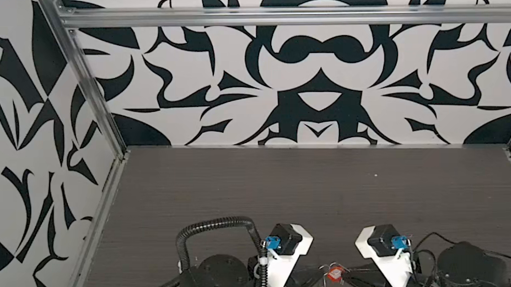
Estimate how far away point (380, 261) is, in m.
0.519
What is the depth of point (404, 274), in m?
0.545
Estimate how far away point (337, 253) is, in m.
0.533
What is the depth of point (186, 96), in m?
1.144
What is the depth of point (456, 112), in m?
1.188
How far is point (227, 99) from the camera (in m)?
1.150
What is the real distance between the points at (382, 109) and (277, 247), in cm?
77.7
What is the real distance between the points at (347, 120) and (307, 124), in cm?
11.4
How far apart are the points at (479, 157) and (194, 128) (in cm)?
84.2
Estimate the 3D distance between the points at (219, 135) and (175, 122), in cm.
13.1
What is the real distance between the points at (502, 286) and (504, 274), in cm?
1.4
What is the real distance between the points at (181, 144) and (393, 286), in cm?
92.7
